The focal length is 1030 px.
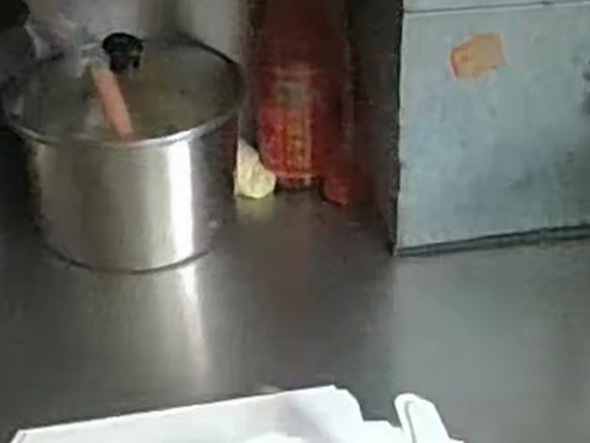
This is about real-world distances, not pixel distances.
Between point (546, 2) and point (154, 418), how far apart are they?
1.313 feet

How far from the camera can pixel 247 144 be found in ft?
3.011

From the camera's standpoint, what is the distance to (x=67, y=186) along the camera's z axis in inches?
33.37

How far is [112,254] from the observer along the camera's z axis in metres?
0.875

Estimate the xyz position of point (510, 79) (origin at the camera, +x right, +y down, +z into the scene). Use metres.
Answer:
(0.162, -0.107, 0.770)

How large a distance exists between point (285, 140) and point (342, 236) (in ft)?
0.414

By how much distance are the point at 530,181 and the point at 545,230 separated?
67 millimetres

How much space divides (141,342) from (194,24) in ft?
0.917

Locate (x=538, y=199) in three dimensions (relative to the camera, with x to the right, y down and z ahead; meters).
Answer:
(0.198, -0.018, 0.839)

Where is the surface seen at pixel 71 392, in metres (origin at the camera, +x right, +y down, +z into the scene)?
(-0.198, 0.151, 0.939)

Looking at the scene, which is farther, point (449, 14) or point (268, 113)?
point (268, 113)

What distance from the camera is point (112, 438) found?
0.670m

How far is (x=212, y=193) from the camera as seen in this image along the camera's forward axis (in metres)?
0.846

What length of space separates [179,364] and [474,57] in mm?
373

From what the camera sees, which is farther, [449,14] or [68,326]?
[68,326]

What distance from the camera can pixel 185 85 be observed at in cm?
91.8

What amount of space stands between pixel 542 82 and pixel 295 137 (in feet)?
0.737

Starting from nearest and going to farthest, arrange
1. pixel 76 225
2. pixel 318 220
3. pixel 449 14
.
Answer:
pixel 449 14
pixel 76 225
pixel 318 220

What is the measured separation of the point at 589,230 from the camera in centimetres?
88.6

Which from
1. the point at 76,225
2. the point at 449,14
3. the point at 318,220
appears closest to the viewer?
the point at 449,14

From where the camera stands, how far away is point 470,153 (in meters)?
0.799

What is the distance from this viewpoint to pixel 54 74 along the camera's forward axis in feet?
2.982

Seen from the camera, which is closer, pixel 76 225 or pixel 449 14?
pixel 449 14
